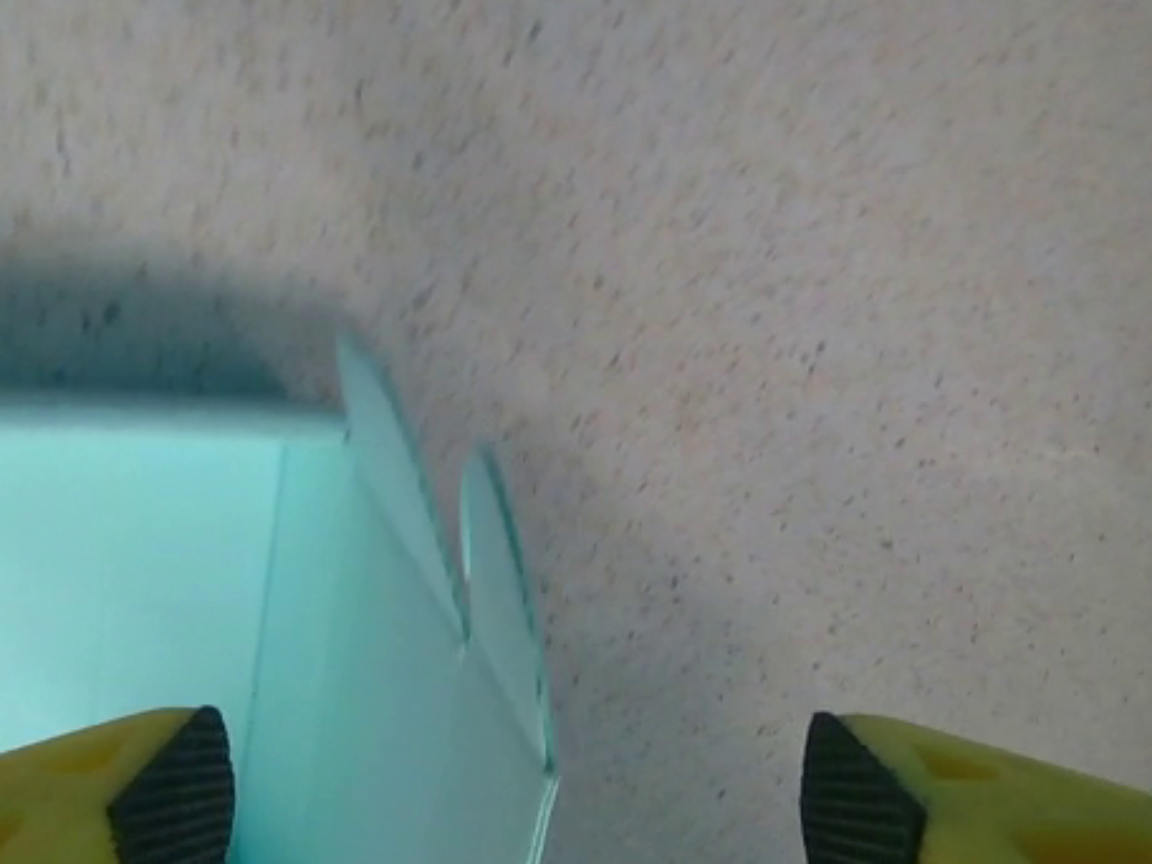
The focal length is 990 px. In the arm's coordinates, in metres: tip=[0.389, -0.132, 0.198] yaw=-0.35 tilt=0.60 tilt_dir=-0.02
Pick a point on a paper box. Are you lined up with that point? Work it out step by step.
Paper box: pixel (66, 559)
Where the gripper would land, going straight down: (115, 356)
Offset right in the picture ≈ -0.018 m
Offset up in the picture ≈ -0.051 m
Picture right, in the arm's axes = (cos(yaw), sin(yaw)) = (cos(-0.35), sin(-0.35)) = (0.939, -0.343)
Picture up, in the arm's axes = (-sin(yaw), cos(yaw)) = (0.343, 0.939)
Move = offset right * picture right + offset up * picture up = -0.018 * (0.939, -0.343) + (-0.051) * (0.343, 0.939) = (-0.034, -0.042) m
Target = tip + move = (0.389, -0.132) + (-0.034, -0.042) = (0.355, -0.174) m
Length of the move = sqrt((-0.034)^2 + (-0.042)^2) = 0.054 m
Lined up (within 0.02 m)? 0.054 >= 0.02, so no
